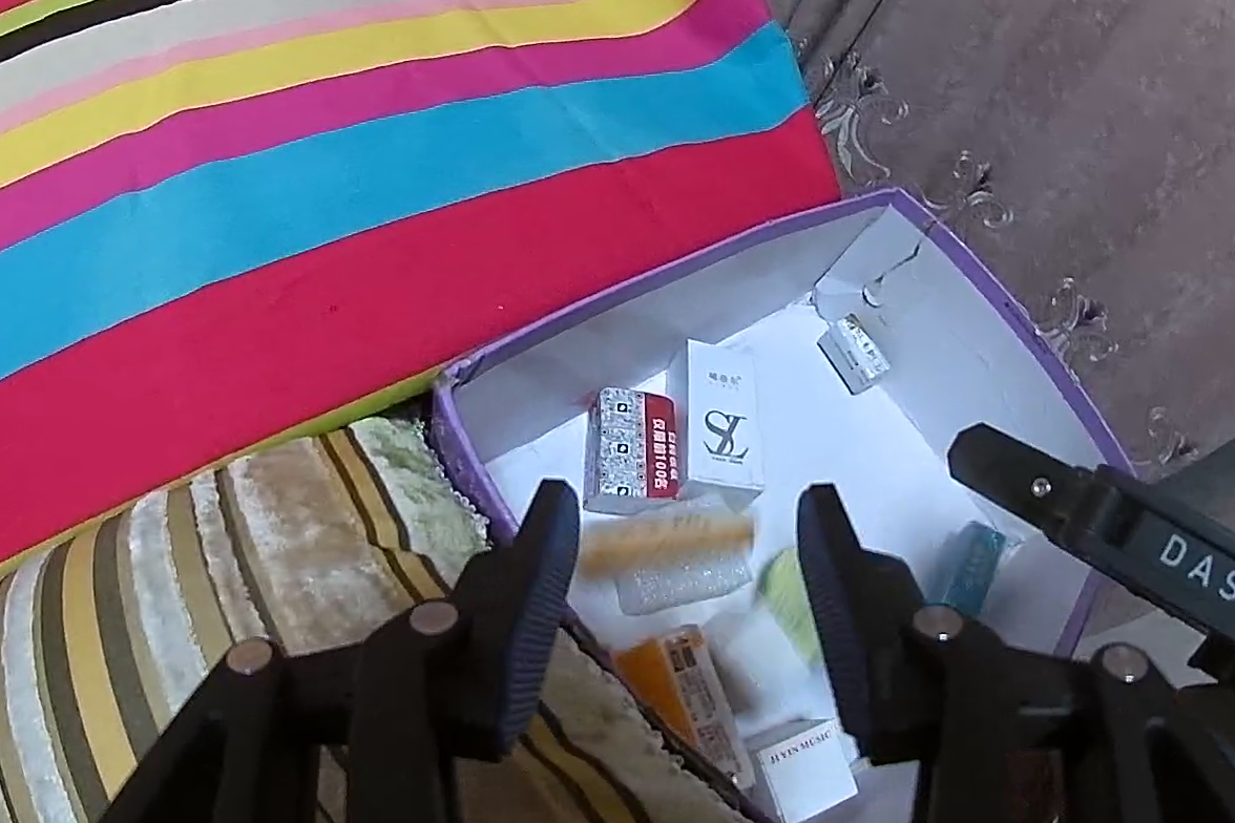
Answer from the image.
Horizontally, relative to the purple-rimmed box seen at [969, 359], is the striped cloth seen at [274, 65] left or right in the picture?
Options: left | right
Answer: left
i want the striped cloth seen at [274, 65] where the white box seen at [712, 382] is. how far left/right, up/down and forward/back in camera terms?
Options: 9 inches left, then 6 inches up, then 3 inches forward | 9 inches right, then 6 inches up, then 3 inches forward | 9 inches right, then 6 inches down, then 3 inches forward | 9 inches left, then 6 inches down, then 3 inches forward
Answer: 9 inches right, then 6 inches down, then 3 inches forward
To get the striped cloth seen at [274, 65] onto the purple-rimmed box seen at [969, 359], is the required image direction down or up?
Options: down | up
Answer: down
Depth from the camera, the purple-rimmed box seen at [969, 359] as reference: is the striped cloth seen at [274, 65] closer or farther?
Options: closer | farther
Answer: closer
